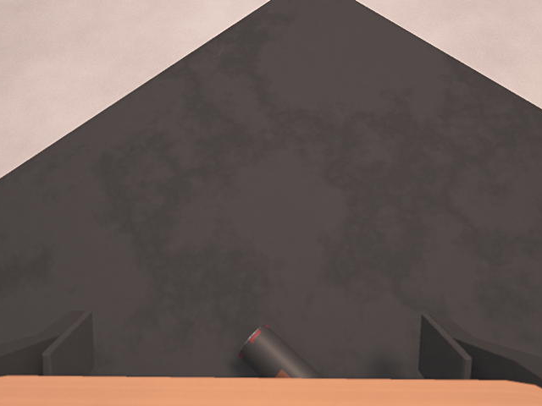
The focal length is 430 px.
Ranking point (117, 94) and the battery at (274, 357) by depth, the farther comes out as point (117, 94).
Ranking point (152, 369) and point (405, 189) by depth, the farther comes out as point (405, 189).
Ranking point (518, 248) and point (176, 97) by depth, the farther comes out as point (176, 97).
In this image, the depth of point (402, 227) is roughly 7.1 inches.
The z-distance from the camera to point (115, 239) is 7.1 inches.
